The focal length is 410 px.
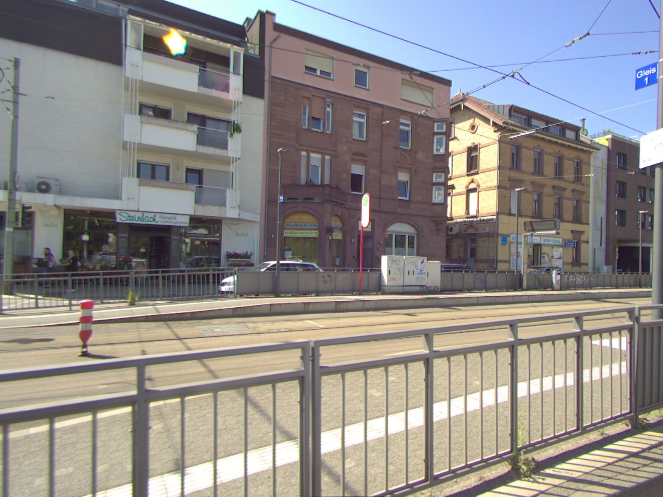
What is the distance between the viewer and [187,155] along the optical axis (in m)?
21.6

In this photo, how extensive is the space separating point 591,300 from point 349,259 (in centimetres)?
1364

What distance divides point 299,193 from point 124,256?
9.54 meters

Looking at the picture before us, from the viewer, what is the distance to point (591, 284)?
22559 mm

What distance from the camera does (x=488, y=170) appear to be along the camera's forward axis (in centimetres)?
3365

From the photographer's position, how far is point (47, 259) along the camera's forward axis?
702 inches

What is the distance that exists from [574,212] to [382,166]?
23.3 metres

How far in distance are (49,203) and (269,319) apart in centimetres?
1266

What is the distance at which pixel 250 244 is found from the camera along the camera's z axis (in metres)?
23.3

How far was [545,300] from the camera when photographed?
1685cm

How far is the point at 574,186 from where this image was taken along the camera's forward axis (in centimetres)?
3830

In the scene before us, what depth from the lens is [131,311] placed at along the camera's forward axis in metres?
10.2

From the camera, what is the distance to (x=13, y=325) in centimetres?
873

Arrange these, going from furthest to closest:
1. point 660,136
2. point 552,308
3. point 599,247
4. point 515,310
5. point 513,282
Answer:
point 599,247 > point 513,282 > point 552,308 > point 515,310 > point 660,136

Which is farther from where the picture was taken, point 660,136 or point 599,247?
point 599,247

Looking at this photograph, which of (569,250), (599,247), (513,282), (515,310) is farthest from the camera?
(599,247)

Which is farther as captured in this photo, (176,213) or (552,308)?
(176,213)

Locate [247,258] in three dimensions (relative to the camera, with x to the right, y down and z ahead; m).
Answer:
(-4.60, 0.51, 22.65)

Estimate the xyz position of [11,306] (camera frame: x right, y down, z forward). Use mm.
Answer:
(-9118, 1598, 12203)

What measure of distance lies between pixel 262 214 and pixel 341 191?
511cm

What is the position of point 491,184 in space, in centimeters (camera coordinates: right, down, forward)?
(1339, -519, 3354)

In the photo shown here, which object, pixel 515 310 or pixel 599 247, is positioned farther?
pixel 599 247

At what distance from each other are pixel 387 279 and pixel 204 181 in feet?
39.6
